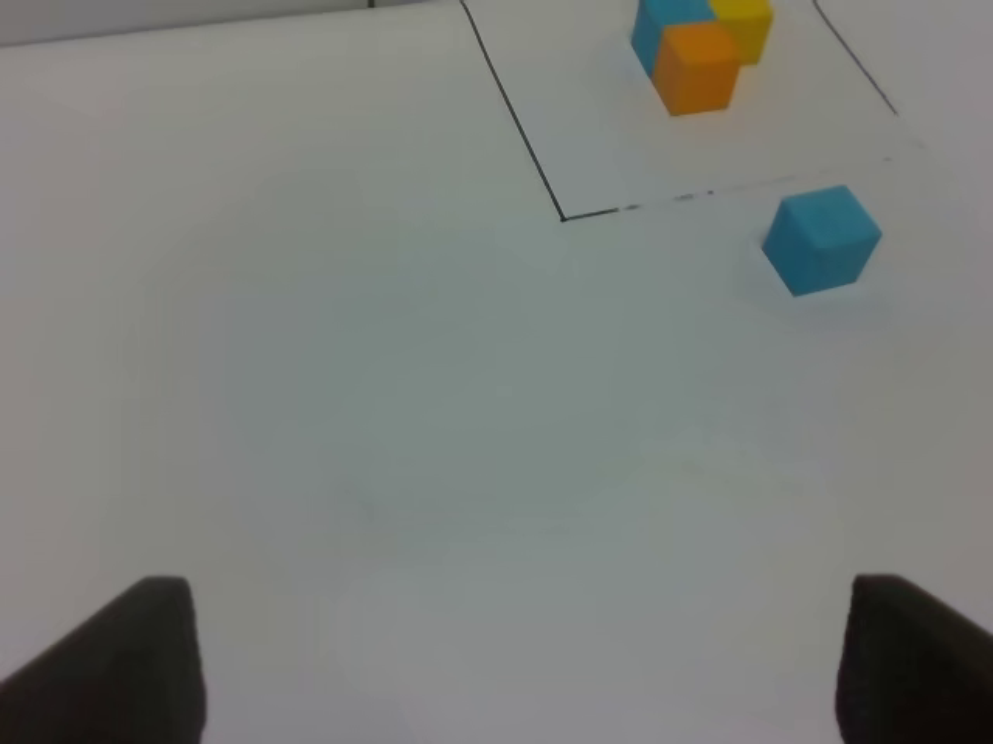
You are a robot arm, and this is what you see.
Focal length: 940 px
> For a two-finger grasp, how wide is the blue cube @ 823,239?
0.059 m.
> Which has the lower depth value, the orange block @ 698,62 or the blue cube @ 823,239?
The blue cube.
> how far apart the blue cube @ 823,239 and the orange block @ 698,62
0.151 m.
